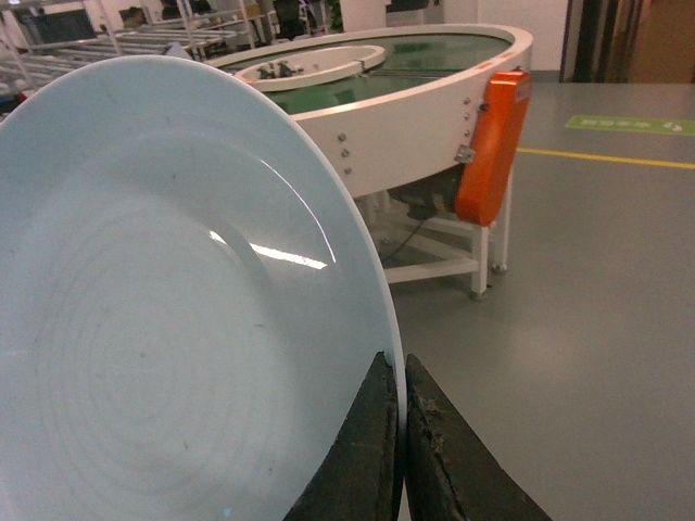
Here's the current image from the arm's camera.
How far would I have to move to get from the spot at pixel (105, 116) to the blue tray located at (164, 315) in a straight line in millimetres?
The blue tray located at (164, 315) lies at a distance from the spot at pixel (105, 116) of about 65 mm.

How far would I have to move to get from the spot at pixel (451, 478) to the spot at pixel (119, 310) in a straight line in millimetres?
The spot at pixel (119, 310) lies at a distance from the spot at pixel (451, 478) of about 121 mm.

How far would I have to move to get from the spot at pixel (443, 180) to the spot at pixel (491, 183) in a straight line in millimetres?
The spot at pixel (491, 183) lies at a distance from the spot at pixel (443, 180) of about 143 mm.

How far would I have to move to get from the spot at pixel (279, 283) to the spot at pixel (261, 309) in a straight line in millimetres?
The spot at pixel (261, 309) lies at a distance from the spot at pixel (279, 283) of about 10 mm.

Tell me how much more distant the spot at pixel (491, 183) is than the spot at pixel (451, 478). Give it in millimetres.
Measured from the camera, the spot at pixel (491, 183) sits behind the spot at pixel (451, 478) by 1165 mm.

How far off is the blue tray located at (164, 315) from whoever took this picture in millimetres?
Relative to the camera, the blue tray located at (164, 315) sits at a depth of 135 mm.

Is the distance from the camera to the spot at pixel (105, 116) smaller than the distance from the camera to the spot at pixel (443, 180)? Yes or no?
yes

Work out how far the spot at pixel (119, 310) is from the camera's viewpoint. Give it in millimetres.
From the viewpoint of this photo, the spot at pixel (119, 310) is 142 mm away.

